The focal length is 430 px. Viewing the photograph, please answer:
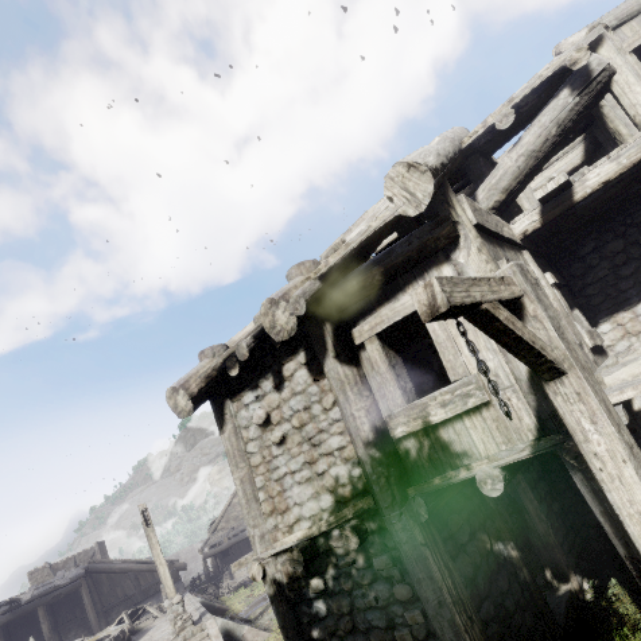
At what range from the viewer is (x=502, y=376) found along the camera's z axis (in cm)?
452

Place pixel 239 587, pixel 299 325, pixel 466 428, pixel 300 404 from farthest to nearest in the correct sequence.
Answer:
pixel 239 587
pixel 300 404
pixel 299 325
pixel 466 428

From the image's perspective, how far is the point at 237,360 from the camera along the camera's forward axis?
6657 mm

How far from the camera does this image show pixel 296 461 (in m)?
6.32

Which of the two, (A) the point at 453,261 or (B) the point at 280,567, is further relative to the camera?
(B) the point at 280,567

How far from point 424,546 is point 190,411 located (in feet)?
13.0

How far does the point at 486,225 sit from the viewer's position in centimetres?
534

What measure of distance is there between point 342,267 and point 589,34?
15.8ft

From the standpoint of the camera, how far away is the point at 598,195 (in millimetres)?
6712

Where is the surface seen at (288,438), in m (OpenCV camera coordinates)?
(-0.46, 1.78, 6.46)

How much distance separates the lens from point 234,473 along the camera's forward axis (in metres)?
6.97

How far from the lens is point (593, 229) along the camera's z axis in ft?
25.8

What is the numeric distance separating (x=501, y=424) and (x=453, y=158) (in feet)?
11.7

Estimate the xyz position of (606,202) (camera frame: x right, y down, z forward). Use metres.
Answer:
(4.70, -1.93, 6.73)

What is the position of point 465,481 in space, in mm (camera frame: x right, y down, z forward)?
(2011, 2237, 5709)

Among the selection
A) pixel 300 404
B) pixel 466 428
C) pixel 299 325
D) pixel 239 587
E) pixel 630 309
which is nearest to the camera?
pixel 466 428

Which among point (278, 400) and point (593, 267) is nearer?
point (278, 400)

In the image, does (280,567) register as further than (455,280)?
Yes

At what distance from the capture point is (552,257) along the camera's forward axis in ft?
27.3

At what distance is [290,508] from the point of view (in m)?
6.35

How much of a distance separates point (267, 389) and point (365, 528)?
2.52 metres

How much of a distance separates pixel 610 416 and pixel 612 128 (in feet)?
23.7

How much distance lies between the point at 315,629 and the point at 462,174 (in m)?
9.03
